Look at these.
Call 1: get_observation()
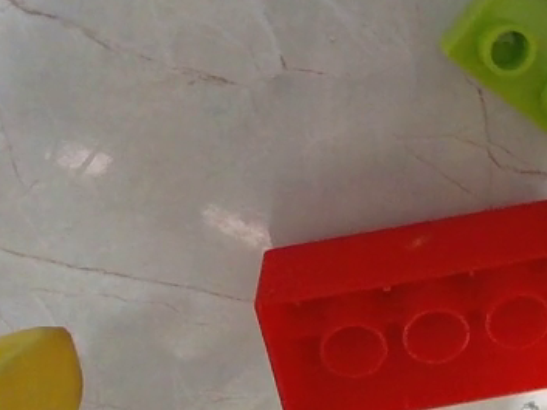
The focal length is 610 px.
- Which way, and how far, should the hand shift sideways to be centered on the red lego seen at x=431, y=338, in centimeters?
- right: 1.5 cm
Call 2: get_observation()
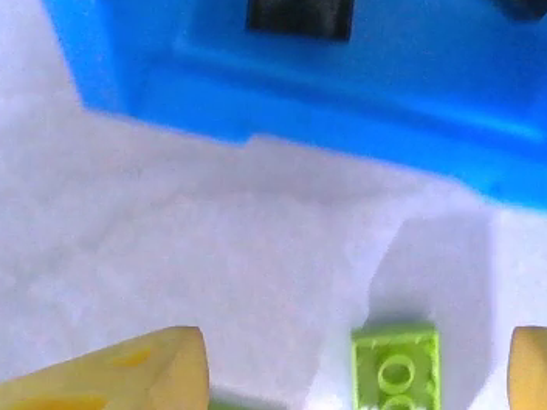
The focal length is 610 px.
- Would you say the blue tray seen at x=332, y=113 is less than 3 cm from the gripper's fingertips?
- nope
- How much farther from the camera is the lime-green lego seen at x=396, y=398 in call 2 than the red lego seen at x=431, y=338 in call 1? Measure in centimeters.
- 10.5 cm
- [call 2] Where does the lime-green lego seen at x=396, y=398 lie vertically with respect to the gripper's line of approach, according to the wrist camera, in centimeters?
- down: 11.4 cm
